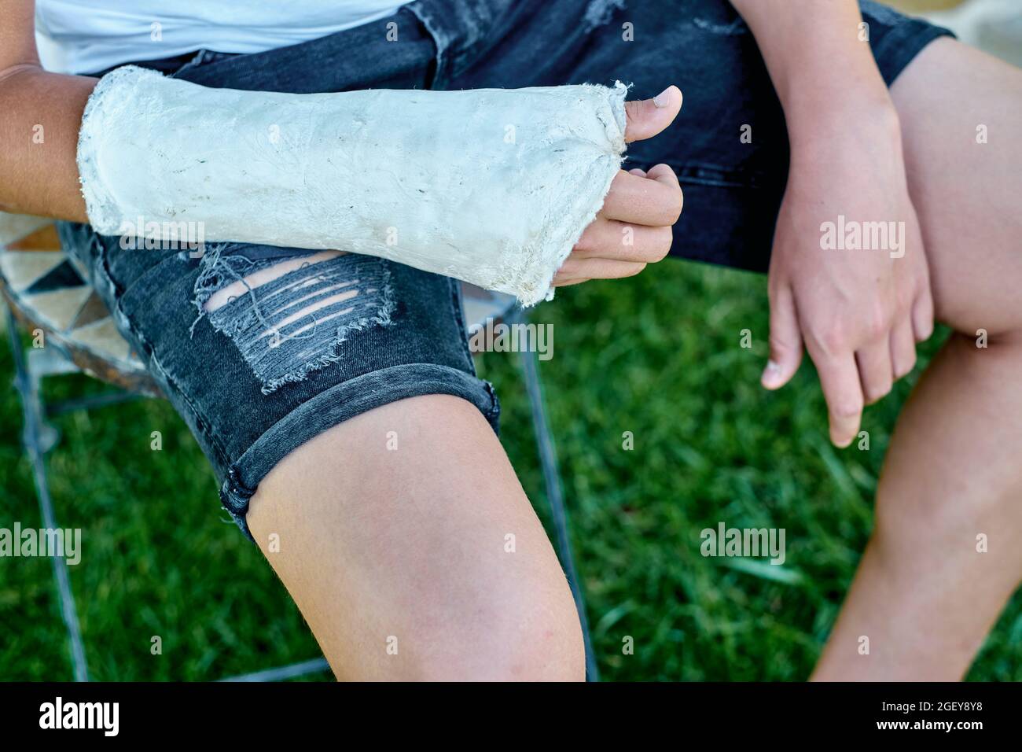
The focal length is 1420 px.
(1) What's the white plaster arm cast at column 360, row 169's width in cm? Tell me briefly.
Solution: Roughly 7.5 cm.
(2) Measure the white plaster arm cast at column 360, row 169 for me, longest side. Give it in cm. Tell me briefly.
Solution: Estimated 25.0 cm.
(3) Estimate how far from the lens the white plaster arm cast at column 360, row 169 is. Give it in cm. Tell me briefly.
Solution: About 65.9 cm from the camera.
